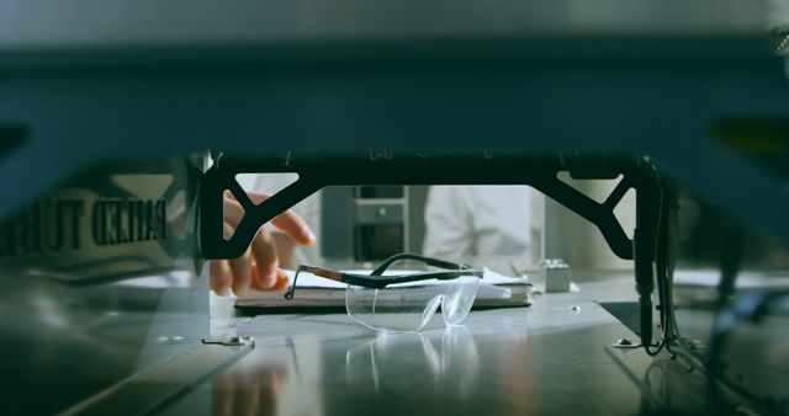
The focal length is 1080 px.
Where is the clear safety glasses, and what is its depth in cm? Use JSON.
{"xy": [403, 293], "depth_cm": 97.2}
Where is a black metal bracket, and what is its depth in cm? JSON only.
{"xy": [448, 175], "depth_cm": 79.2}
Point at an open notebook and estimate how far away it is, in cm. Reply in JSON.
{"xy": [337, 293], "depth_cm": 106.3}
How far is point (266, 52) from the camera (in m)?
0.54
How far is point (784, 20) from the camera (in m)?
0.53
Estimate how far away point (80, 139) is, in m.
0.55
